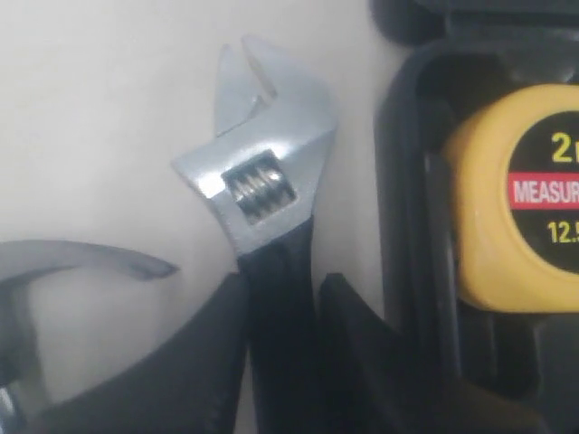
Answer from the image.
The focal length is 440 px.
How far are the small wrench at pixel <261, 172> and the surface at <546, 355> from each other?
About 8.6 cm
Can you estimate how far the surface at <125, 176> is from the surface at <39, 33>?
About 5.1 cm
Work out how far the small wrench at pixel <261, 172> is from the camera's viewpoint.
About 12.8 cm
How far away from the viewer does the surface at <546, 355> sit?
About 10.9 cm
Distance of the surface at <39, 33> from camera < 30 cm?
Yes
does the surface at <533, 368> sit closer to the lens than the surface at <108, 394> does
No
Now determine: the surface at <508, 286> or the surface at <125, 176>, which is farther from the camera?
The surface at <125, 176>
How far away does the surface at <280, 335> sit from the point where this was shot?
About 11.7 cm
